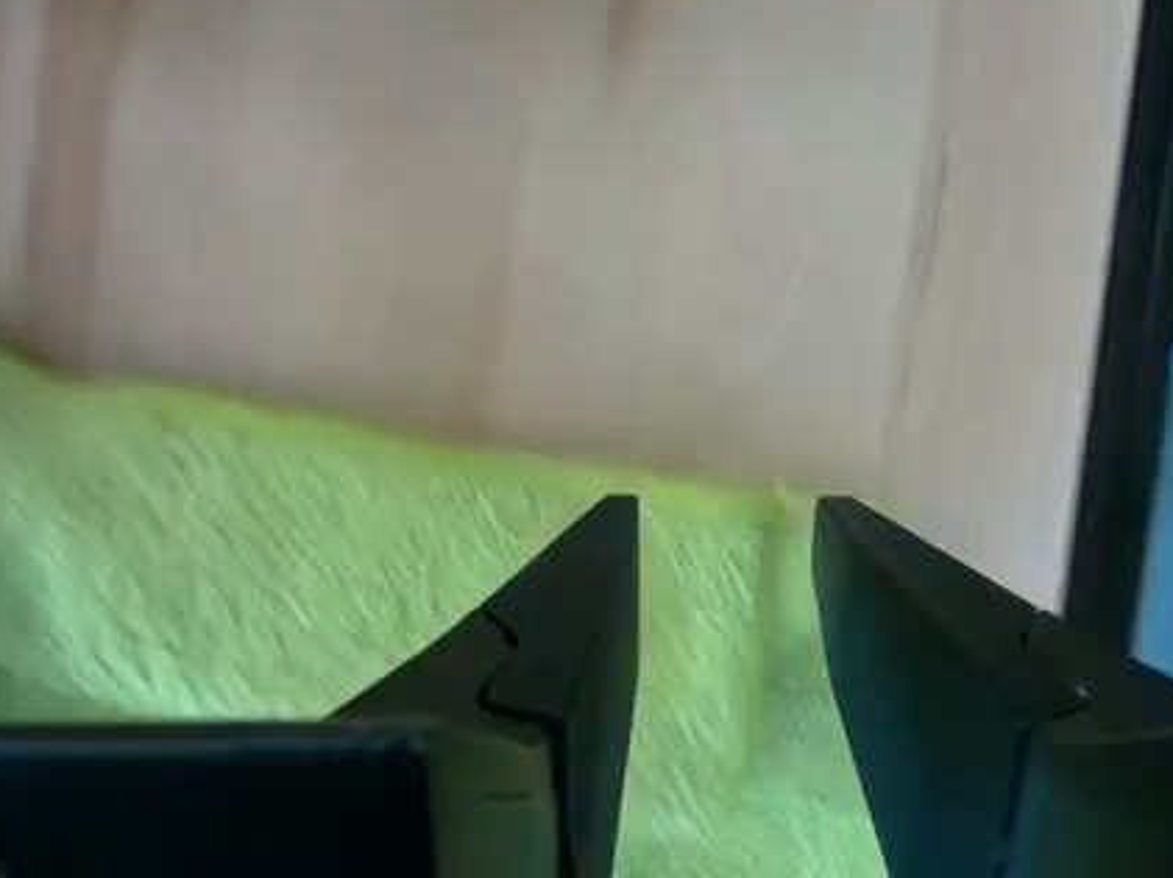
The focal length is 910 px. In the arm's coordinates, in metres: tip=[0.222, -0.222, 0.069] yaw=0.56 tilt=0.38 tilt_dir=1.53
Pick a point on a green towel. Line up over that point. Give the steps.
Green towel: at (68, 547)
Spot straight below the gripper: (624, 460)
Offset right in the picture ≈ -0.103 m
Offset up in the picture ≈ -0.011 m
Picture right, in the arm's axes = (cos(yaw), sin(yaw)) = (cos(0.56), sin(0.56)) = (0.847, 0.531)
Picture up, in the arm's axes = (-sin(yaw), cos(yaw)) = (-0.531, 0.847)
Move = offset right × picture right + offset up × picture up = -0.103 × (0.847, 0.531) + (-0.011) × (-0.531, 0.847) = (-0.081, -0.064) m
Target = tip + move = (0.222, -0.222) + (-0.081, -0.064) = (0.141, -0.286) m
Distance to move = √((-0.081)² + (-0.064)²) = 0.103 m
Already lined up (within 0.02 m)? 0.103 ≥ 0.02, so no
